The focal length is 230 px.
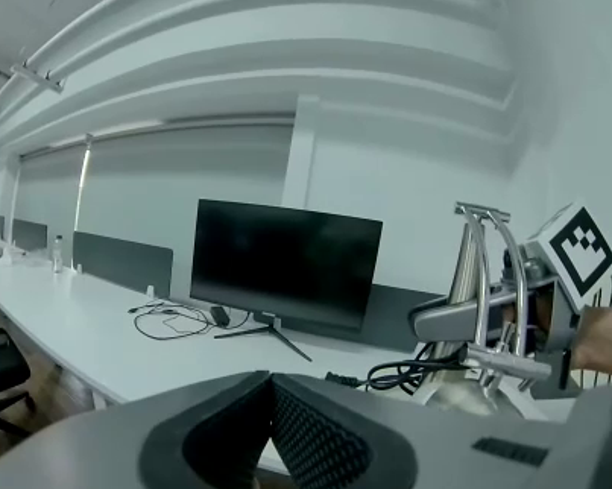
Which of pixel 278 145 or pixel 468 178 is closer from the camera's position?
pixel 468 178

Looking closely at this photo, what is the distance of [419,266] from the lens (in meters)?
0.90

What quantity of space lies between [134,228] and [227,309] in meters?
0.95

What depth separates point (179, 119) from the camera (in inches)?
48.65

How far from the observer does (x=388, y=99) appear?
3.067ft

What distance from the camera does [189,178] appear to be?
122.7 centimetres

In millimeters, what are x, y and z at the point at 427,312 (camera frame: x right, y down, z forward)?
(105, 56, 184)

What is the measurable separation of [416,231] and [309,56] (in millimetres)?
937

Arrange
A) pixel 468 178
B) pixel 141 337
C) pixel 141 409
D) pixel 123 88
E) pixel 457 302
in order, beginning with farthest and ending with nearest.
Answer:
pixel 123 88
pixel 468 178
pixel 141 337
pixel 457 302
pixel 141 409

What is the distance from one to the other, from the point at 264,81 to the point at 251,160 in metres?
0.41

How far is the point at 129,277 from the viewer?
0.95 meters

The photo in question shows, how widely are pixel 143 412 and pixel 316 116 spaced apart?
43.33 inches

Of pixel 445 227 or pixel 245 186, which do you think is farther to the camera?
pixel 245 186

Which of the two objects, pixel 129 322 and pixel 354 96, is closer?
pixel 129 322

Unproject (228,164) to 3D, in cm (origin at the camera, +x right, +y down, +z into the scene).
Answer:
(-41.9, -45.2, 120.0)

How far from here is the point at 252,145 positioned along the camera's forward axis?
3.912ft

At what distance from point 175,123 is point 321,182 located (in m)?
1.05

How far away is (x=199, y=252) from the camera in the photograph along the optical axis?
2.443ft

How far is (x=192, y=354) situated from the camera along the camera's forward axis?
21.92 inches

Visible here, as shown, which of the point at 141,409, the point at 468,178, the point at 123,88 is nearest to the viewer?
the point at 141,409

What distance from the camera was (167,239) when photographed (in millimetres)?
1231

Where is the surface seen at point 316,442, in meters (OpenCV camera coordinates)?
(0.006, 0.067, 0.062)

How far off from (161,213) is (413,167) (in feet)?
4.51
